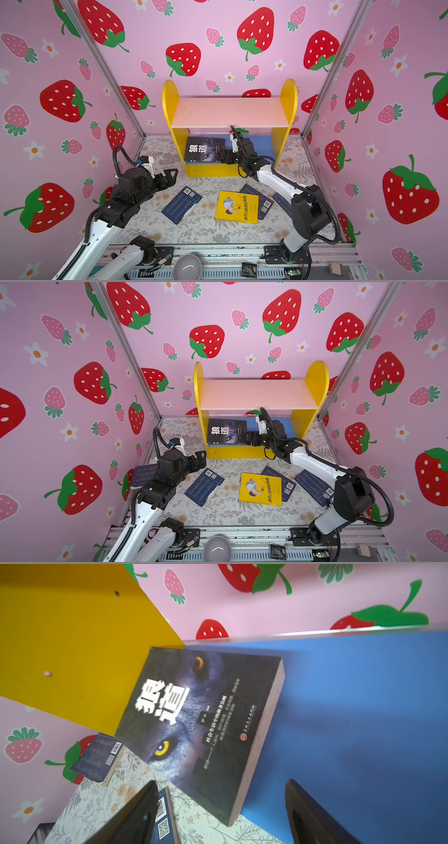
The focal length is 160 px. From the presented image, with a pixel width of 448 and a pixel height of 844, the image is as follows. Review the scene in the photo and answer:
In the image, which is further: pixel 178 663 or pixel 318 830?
pixel 178 663

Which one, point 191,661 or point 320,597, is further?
point 320,597

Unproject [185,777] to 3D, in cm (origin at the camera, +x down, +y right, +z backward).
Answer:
(6.8, -3.4, -14.8)

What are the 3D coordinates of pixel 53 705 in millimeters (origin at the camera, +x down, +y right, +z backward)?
(6, -196, -182)

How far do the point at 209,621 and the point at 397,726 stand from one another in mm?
505

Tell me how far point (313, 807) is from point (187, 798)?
311 millimetres

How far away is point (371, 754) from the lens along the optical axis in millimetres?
121

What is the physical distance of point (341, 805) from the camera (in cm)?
11.6

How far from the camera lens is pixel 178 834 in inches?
11.71

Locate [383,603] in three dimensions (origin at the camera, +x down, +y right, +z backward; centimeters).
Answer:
(-16.9, 30.0, -29.1)

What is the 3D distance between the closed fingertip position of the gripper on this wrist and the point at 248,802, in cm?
6.3

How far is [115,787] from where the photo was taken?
42.7 cm

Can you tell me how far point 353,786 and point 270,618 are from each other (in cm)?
39.8

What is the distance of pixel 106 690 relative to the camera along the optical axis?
8.67 inches

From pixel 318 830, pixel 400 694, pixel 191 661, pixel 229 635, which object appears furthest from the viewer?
pixel 229 635

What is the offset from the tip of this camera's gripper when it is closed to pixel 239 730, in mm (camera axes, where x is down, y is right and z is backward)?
(-26, 17, -47)

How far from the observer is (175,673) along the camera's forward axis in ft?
0.705

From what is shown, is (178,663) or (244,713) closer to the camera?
(244,713)

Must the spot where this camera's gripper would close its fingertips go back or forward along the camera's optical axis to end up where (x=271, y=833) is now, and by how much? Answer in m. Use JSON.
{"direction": "forward", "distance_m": 0.031}

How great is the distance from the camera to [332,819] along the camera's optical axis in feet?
0.210

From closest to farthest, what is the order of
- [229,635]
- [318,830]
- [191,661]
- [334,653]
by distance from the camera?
[318,830] < [334,653] < [191,661] < [229,635]

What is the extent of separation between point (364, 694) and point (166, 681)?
0.718ft

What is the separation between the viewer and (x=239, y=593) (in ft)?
1.303

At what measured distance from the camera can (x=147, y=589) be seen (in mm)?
511

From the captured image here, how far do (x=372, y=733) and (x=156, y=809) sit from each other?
0.167m

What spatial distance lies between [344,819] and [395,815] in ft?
0.096

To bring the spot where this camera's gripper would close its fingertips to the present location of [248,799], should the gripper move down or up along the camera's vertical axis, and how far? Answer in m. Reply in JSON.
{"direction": "down", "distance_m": 0.033}
